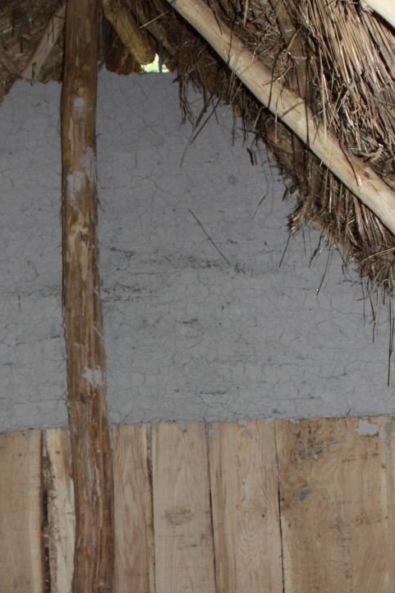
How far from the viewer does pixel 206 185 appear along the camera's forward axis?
424 centimetres

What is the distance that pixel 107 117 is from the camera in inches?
169

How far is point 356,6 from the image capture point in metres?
2.40

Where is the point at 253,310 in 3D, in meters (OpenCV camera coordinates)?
(0.27, 0.07, 4.14)

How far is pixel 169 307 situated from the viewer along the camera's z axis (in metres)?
4.15

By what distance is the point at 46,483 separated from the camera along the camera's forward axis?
3.97 metres

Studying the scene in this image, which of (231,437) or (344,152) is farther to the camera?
(231,437)

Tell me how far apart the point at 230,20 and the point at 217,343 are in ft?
4.92

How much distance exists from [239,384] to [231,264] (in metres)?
0.58

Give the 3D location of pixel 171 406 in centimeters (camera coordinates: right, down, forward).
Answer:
(-13, 53, 408)

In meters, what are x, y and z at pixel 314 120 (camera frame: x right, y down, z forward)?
(0.40, -0.59, 3.06)

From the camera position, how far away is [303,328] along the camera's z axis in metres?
4.12

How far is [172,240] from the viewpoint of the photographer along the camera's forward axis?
13.8ft

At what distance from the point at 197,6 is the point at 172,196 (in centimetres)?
115

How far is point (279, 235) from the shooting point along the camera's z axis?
4190mm

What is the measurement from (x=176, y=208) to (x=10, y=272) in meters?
0.87

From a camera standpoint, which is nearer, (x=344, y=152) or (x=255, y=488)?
(x=344, y=152)

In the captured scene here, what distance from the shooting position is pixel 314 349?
13.4 ft

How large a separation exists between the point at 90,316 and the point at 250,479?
1062 mm

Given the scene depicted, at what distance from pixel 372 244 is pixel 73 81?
1.61 metres
